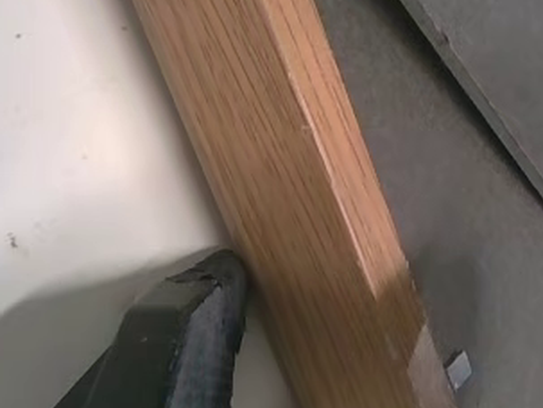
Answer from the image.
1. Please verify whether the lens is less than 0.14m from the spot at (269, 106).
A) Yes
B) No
A
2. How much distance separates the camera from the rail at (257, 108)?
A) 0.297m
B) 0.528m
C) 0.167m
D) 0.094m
D
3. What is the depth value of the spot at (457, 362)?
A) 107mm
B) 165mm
A
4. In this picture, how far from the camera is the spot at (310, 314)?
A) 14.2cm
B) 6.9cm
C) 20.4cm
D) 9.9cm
D
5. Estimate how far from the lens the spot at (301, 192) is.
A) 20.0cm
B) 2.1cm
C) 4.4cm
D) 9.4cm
D
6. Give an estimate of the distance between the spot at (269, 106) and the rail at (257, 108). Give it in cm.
0.2cm.
